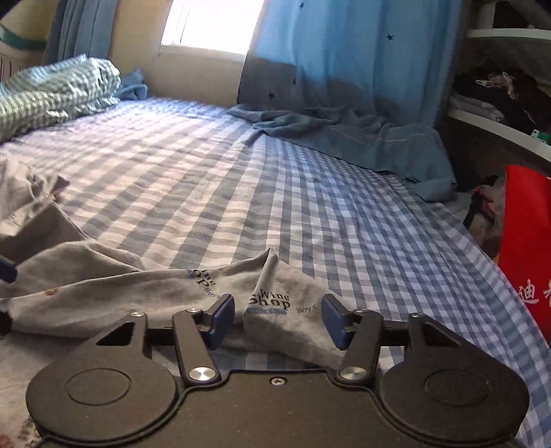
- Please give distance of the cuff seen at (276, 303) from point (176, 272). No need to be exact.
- It comes to 87 millimeters.
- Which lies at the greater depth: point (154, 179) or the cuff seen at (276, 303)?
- Probably point (154, 179).
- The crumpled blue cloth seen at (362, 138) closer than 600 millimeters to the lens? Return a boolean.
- False
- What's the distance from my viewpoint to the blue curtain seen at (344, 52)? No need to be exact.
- Roughly 947 millimeters from the viewpoint.
